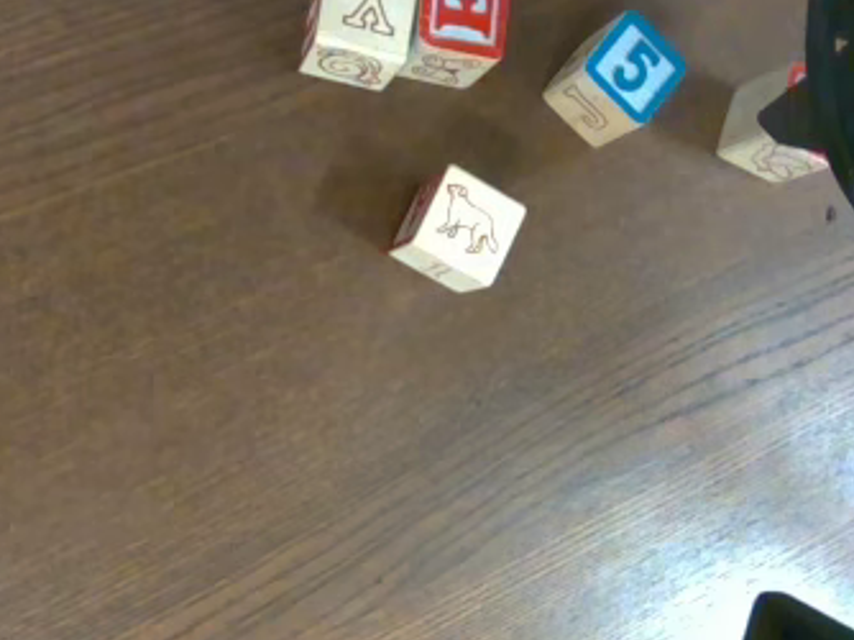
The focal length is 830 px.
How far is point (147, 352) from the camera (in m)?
0.275
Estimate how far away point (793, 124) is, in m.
0.265
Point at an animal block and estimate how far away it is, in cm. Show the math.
Pixel: (364, 6)
Edges: (311, 11), (410, 35)
Size in the image = √((410 − 311)² + (35 − 11)²) = 102 px
Physical size ≈ 3.2 cm
Distance from the camera = focal length × physical size / size in the image = 830 × 3.2 / 102 = 26.0 cm
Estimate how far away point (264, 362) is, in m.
0.284
